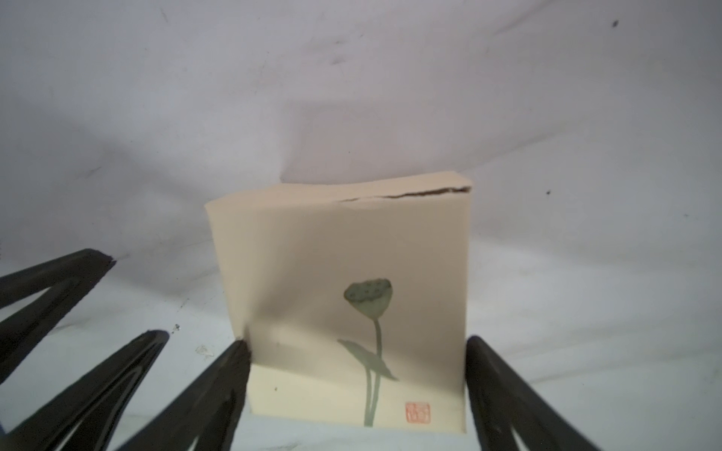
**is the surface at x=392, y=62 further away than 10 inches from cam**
no

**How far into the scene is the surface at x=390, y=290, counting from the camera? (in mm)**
84 millimetres

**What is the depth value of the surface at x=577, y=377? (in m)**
0.144 metres

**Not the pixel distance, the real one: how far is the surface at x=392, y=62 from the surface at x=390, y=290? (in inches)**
3.9 inches

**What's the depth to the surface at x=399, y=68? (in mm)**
121 millimetres

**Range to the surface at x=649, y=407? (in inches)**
5.6 inches

